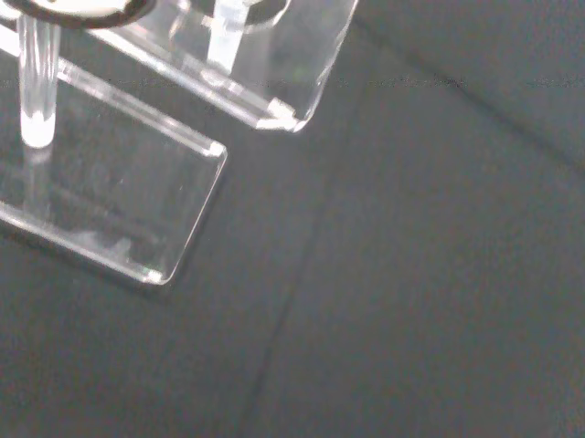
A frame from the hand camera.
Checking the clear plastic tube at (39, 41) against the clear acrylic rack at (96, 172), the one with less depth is the clear plastic tube.
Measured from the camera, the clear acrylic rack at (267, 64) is 16.5 cm away.
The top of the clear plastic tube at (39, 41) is 11.2 cm above the tabletop.
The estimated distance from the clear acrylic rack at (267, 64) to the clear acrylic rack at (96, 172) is 19.2 cm.
